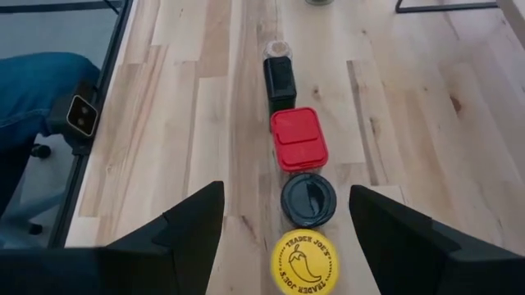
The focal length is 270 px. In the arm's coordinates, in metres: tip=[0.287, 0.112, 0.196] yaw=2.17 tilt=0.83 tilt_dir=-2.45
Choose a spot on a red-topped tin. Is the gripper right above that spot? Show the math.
Red-topped tin: at (301, 151)
Spot straight below the gripper: (289, 233)
Error right in the image ≈ 0.014 m
Error up in the image ≈ 0.079 m
Image right, in the arm's axes = (cos(yaw), sin(yaw)) = (cos(2.17), sin(2.17)) = (-0.564, 0.826)
Image up, in the arm's axes = (-sin(yaw), cos(yaw)) = (-0.826, -0.564)
Move = error right × image right + error up × image up = 0.014 × (-0.564, 0.826) + 0.079 × (-0.826, -0.564) = (-0.073, -0.033) m
Target = tip + move = (0.287, 0.112) + (-0.073, -0.033) = (0.214, 0.079) m
Length of the move = √((-0.073)² + (-0.033)²) = 0.080 m
Lined up (within 0.02 m)? 0.080 ≥ 0.02, so no
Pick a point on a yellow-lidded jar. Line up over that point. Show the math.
Yellow-lidded jar: at (305, 261)
Spot straight below the gripper: (289, 233)
Error right in the image ≈ 0.010 m
Error up in the image ≈ -0.020 m
Image right, in the arm's axes = (cos(yaw), sin(yaw)) = (cos(2.17), sin(2.17)) = (-0.564, 0.826)
Image up, in the arm's axes = (-sin(yaw), cos(yaw)) = (-0.826, -0.564)
Move = error right × image right + error up × image up = 0.010 × (-0.564, 0.826) + (-0.020) × (-0.826, -0.564) = (0.011, 0.020) m
Target = tip + move = (0.287, 0.112) + (0.011, 0.020) = (0.298, 0.132) m
Length of the move = √(0.011² + 0.020²) = 0.023 m
Lined up before moving (within 0.02 m)? 0.023 ≥ 0.02, so no
